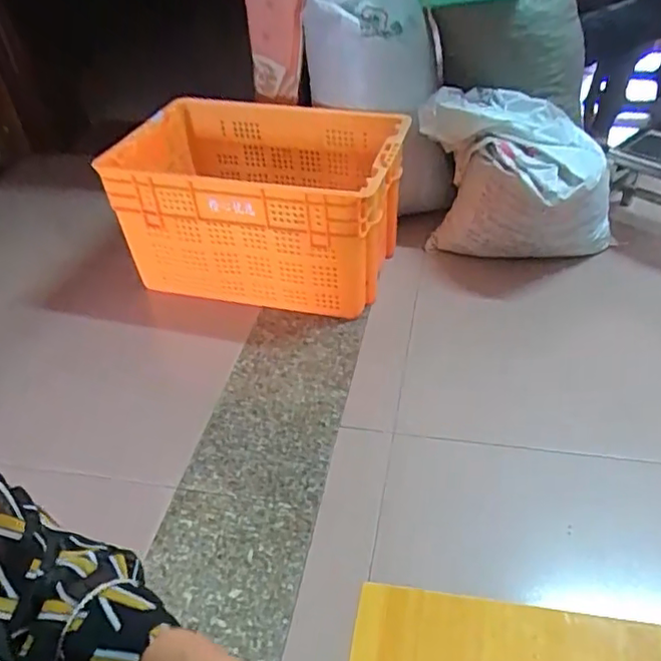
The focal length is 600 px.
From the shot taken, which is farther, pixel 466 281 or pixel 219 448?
pixel 466 281

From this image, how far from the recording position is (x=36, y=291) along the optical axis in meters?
1.75

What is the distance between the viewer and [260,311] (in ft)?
4.85

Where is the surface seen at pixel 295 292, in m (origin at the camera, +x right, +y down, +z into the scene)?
(-0.078, -0.085, 1.383)

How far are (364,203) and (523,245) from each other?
1.586ft

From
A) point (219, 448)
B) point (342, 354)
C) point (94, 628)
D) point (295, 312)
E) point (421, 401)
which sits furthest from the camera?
point (421, 401)

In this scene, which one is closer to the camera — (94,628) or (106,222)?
(94,628)

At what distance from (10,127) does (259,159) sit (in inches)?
38.04

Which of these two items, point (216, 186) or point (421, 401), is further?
point (421, 401)

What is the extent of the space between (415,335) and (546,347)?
13.63 inches

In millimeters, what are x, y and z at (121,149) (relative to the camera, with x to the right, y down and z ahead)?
(-458, -396, 1387)

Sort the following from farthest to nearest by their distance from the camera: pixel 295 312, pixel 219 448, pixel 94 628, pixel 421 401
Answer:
pixel 421 401
pixel 295 312
pixel 219 448
pixel 94 628

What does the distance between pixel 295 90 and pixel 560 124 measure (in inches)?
26.87

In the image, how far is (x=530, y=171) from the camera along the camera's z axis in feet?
4.69

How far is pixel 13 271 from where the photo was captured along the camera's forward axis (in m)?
1.75

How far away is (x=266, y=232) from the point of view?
1278mm

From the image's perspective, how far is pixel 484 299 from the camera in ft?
4.97

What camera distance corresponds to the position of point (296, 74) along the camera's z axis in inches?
59.37

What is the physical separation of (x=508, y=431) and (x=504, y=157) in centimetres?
70.0

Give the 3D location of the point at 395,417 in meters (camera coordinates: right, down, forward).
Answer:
(0.181, 0.241, 1.631)

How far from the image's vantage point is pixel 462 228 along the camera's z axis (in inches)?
59.97

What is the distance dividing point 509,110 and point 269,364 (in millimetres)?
894

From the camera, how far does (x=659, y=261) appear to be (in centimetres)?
158.2
